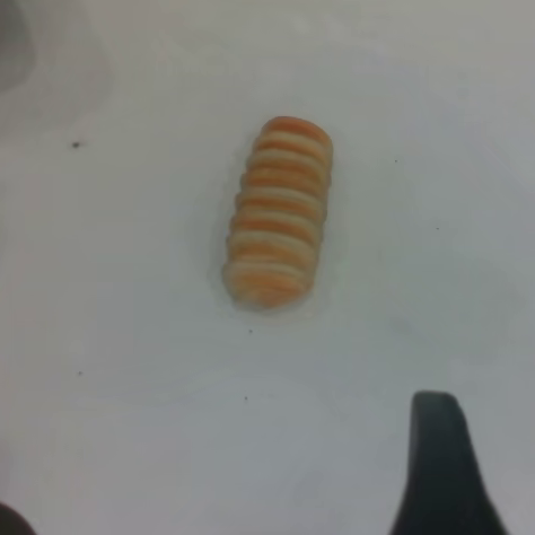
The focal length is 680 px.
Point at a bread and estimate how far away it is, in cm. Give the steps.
Pixel: (277, 224)
Opposite edges: (262, 307), (296, 118)
Span in the image = √((296 − 262)² + (307 − 118)²) = 192 px
Actual span ≈ 14.0 cm
Depth = focal length × actual span ÷ span in the image = 680 × 14.0 ÷ 192 = 49.6 cm
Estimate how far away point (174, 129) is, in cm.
51.9
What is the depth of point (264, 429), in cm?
43.7
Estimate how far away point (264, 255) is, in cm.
44.6
